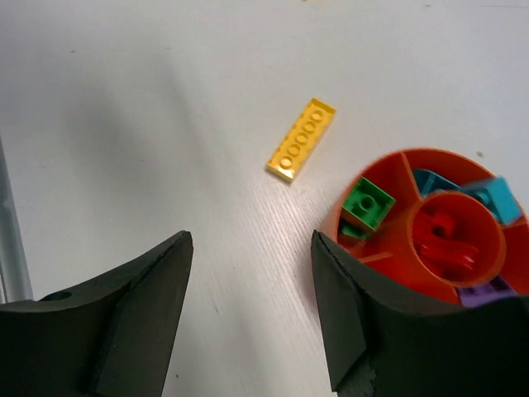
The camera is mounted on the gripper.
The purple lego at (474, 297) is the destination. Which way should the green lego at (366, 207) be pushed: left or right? right
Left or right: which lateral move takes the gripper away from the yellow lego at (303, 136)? left
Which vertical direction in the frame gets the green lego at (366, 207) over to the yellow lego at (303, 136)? up
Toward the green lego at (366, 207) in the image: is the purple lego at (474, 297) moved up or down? up
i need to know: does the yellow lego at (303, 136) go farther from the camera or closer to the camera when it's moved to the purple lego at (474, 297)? closer
